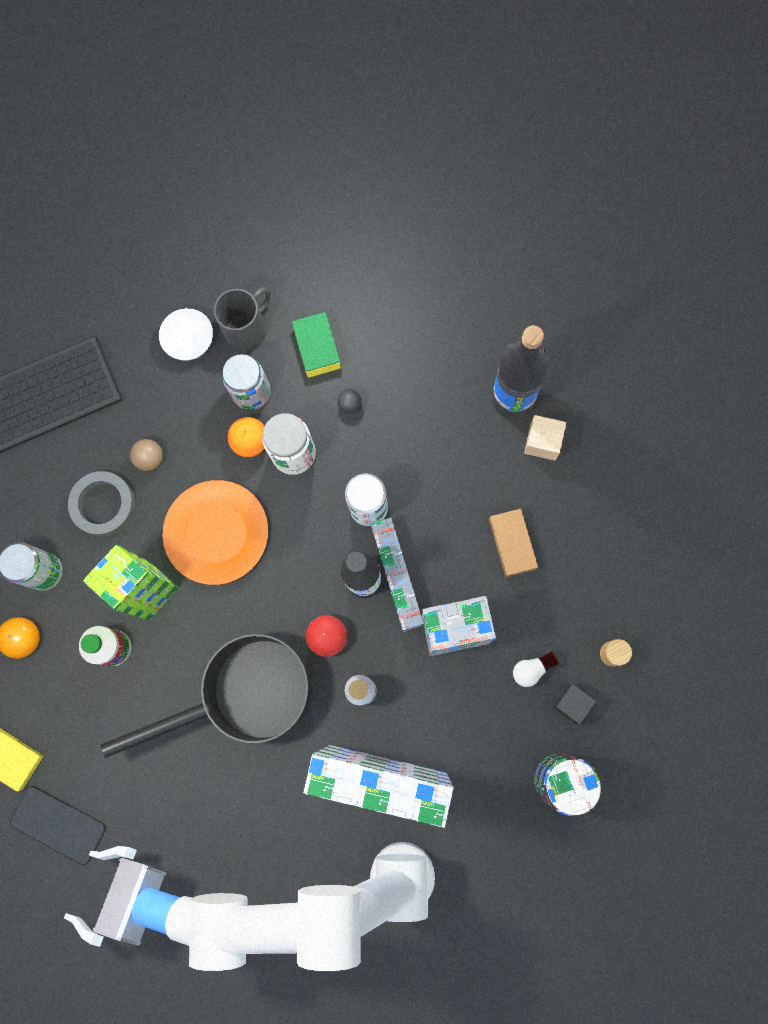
The actual distance between the can located at [366, 499] and pixel [206, 549] is close to 1.0ft.
The depth of the jar located at [246, 382] is 5.4ft.
The range from the camera to the can located at [366, 499] is 5.2ft.
From where the picture was taken, the box located at [458, 625] is about 4.9ft away.
As the crow flies, the jar located at [246, 382] to the box located at [458, 625] is 1.8ft.
